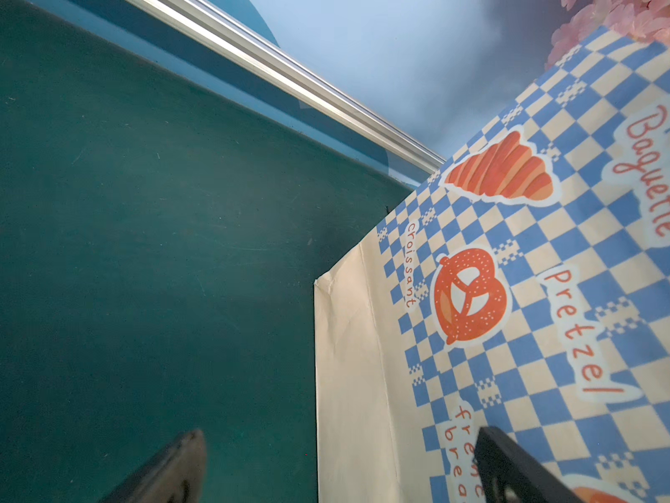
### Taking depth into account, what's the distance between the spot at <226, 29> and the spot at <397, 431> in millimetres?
about 398 mm

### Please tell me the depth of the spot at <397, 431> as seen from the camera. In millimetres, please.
about 157 mm

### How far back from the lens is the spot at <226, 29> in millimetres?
about 324 mm

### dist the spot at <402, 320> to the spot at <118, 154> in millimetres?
about 279 mm

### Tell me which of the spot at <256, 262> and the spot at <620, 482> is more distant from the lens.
the spot at <256, 262>

